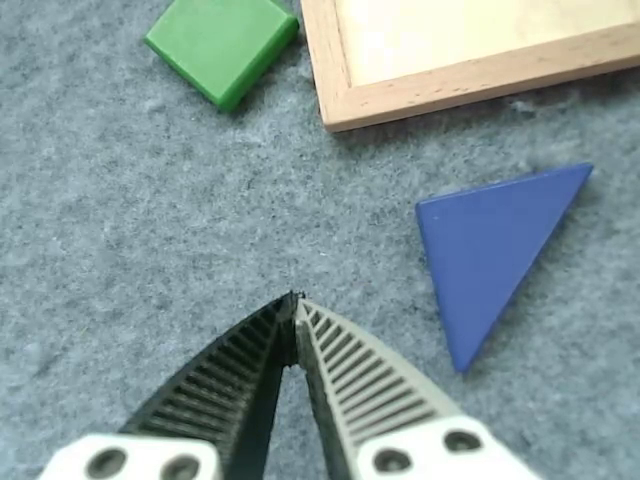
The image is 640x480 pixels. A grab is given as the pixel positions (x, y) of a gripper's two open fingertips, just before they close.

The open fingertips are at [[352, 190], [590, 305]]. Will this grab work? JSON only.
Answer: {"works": true}

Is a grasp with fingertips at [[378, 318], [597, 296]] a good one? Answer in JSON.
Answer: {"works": true}

